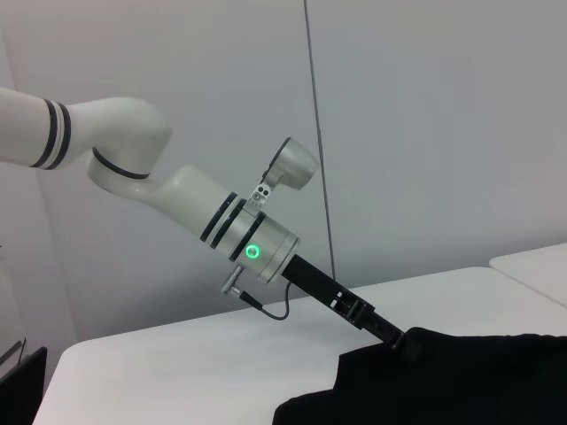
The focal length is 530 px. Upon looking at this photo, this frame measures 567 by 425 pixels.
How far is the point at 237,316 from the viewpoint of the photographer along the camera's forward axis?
739 mm

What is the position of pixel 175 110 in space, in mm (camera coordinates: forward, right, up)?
(761, -160, 147)

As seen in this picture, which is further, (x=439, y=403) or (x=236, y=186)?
(x=236, y=186)

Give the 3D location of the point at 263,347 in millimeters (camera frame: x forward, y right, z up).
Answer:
(641, -30, -159)

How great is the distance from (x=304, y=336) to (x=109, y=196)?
35.5 centimetres

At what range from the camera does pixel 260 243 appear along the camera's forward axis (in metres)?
0.518

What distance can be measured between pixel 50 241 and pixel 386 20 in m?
0.578

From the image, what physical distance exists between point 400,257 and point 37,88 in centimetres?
58.3

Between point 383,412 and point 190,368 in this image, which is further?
point 190,368

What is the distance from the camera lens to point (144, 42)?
730mm

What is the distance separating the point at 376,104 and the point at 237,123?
0.206 metres

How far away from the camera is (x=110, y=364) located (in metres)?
0.650

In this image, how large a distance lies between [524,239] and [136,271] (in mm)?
613

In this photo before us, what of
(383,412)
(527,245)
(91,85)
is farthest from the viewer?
(527,245)

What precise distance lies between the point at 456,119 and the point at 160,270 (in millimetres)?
502

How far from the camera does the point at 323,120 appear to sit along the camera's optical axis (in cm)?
78.9

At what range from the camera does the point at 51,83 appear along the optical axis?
2.404 ft

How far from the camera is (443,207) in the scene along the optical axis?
2.772 feet

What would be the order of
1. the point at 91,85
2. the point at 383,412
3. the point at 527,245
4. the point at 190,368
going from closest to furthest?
the point at 383,412 → the point at 190,368 → the point at 91,85 → the point at 527,245

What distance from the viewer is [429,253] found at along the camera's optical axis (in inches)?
33.97

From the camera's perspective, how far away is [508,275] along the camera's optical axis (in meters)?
0.758

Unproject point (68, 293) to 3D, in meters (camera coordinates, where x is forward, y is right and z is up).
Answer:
(0.818, -0.333, -0.120)

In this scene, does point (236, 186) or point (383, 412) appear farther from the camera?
point (236, 186)
